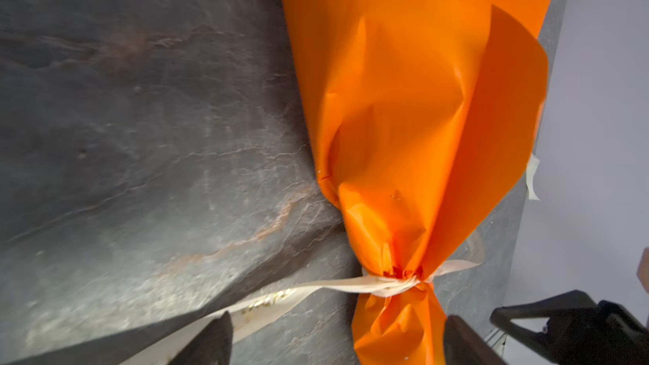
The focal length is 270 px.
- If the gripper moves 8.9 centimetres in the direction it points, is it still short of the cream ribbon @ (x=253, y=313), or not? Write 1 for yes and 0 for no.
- 0
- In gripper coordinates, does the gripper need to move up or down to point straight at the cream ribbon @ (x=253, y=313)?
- In the gripper frame, the vertical direction toward the cream ribbon @ (x=253, y=313) is down.
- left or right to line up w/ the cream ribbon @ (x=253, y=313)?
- Measured against the claw, the cream ribbon @ (x=253, y=313) lies left.
